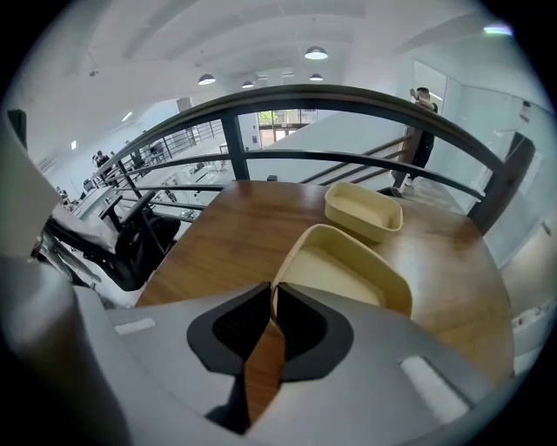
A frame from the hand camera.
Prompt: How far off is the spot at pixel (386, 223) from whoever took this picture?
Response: about 25 cm

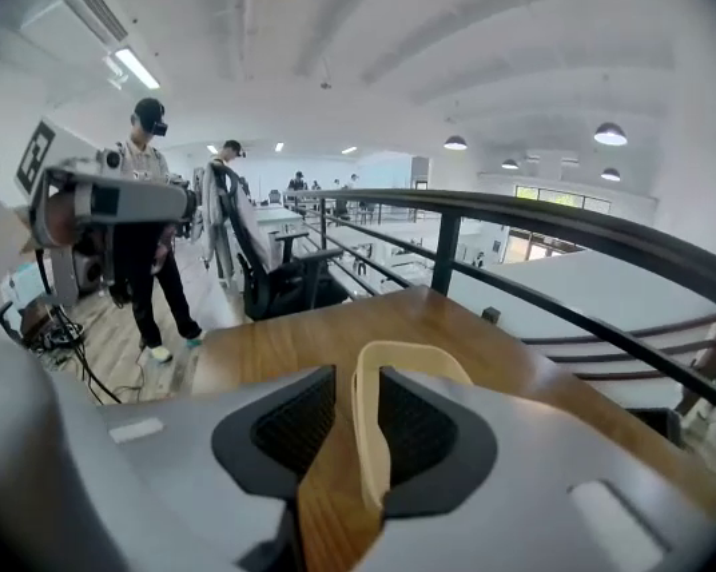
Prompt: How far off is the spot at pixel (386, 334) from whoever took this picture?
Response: about 40 cm

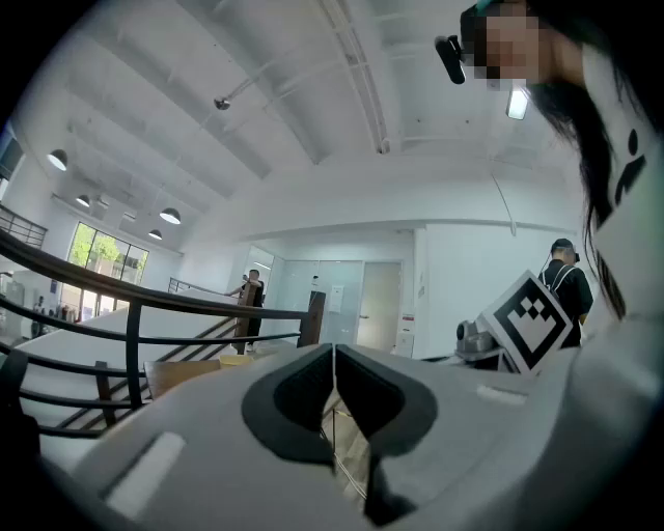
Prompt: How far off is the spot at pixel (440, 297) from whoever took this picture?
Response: about 135 cm

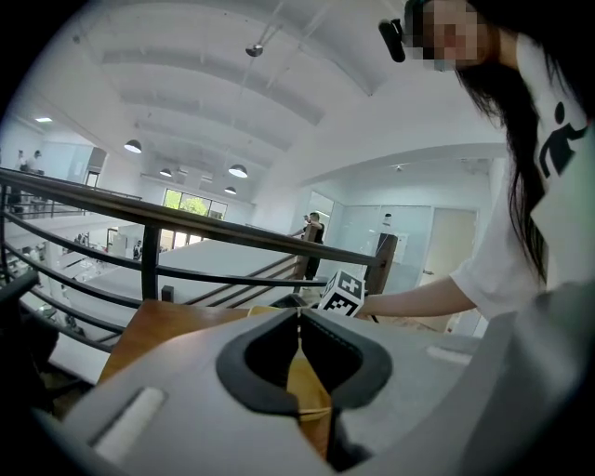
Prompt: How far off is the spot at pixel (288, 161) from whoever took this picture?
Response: about 341 cm

